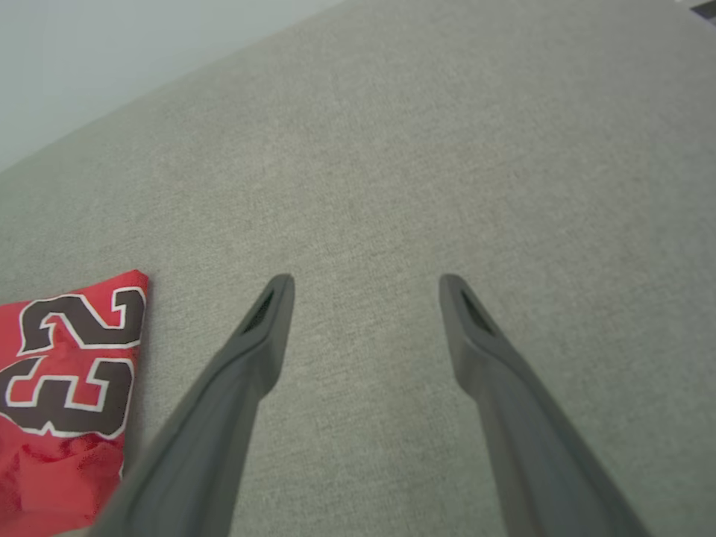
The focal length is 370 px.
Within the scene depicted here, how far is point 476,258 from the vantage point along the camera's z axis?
0.622 feet

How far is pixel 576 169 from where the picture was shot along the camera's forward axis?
0.643ft

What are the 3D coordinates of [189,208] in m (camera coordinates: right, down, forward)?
(-0.122, -0.044, 0.265)

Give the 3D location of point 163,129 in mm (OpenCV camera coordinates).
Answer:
(-183, -131, 341)

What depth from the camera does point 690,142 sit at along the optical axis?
18.5cm

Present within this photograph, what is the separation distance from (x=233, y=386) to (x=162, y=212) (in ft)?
0.807

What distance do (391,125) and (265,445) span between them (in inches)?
8.23

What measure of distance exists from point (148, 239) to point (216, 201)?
0.058 m

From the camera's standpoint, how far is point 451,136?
22.9cm

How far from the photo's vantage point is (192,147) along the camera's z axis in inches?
12.03

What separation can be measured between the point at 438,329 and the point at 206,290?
14.2cm

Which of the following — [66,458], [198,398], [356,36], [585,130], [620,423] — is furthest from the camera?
[356,36]

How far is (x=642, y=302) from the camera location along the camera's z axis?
16.1cm

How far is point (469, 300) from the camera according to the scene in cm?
9.5

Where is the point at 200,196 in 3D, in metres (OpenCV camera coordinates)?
(-0.116, -0.053, 0.268)

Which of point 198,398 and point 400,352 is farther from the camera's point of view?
point 400,352

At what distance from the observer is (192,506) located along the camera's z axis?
5.3 cm

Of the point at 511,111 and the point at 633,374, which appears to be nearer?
the point at 633,374

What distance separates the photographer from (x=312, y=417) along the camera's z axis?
18.0cm

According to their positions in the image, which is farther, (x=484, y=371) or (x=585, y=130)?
(x=585, y=130)

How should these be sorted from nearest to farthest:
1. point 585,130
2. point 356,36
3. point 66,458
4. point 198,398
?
1. point 198,398
2. point 66,458
3. point 585,130
4. point 356,36

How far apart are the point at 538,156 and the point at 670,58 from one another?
0.361 ft

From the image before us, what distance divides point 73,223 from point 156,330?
16.3cm
